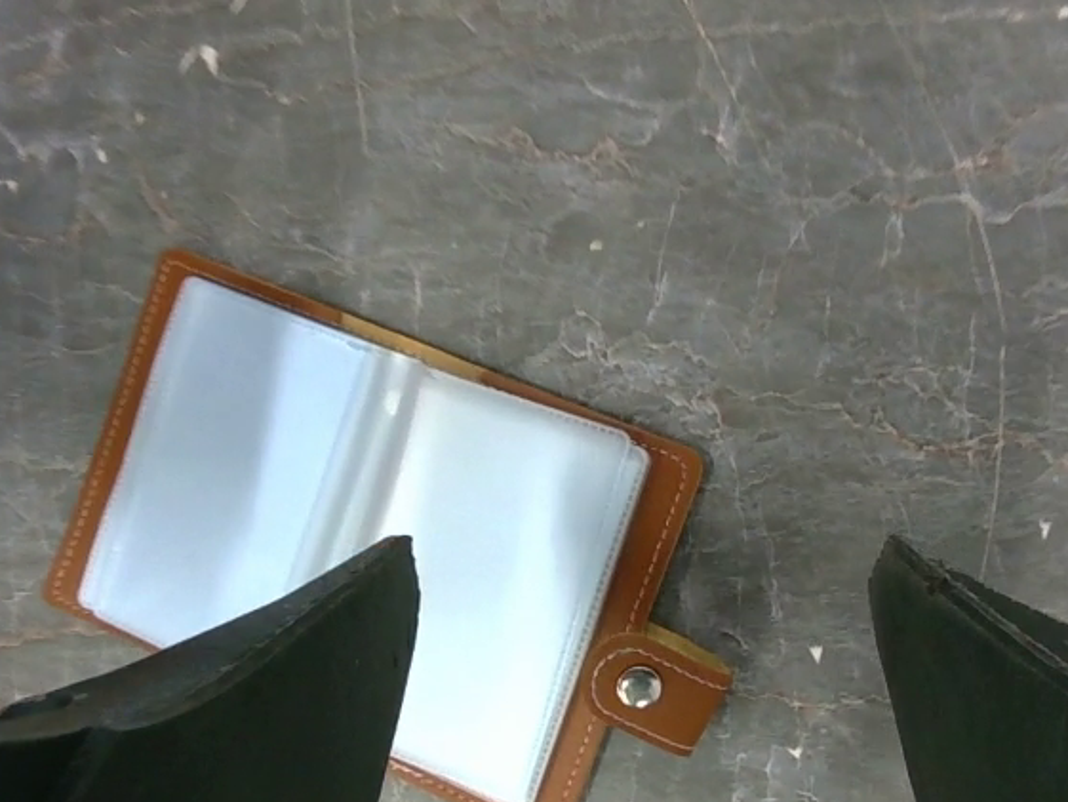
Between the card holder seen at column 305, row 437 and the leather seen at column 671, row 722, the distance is 11.4 cm.
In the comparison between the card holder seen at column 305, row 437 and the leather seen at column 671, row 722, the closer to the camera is the leather.
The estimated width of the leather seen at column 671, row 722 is 3.0 cm.
